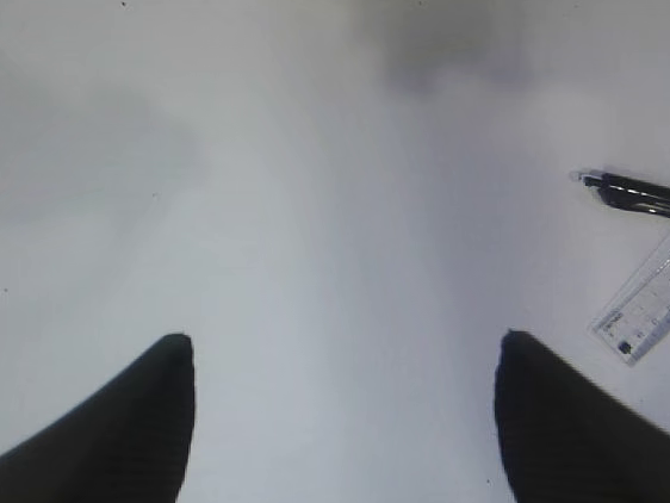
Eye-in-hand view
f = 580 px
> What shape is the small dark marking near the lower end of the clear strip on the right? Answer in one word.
square
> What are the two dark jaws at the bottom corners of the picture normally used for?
gripping objects
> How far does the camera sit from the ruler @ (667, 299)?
Looks like 30.5 cm.
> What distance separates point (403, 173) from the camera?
Point (403, 173) sits about 29.9 cm away.
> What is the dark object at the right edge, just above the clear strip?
It is a black pen.
